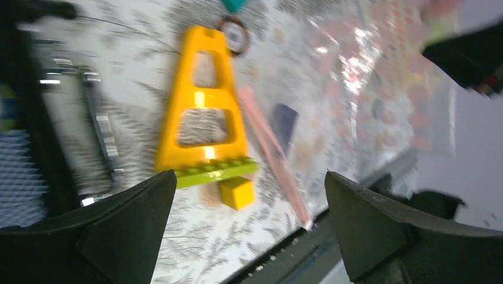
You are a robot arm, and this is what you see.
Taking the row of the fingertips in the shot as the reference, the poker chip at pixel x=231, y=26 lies above it.
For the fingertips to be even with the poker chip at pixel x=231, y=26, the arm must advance 171 mm.
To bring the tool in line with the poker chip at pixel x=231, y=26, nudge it left.
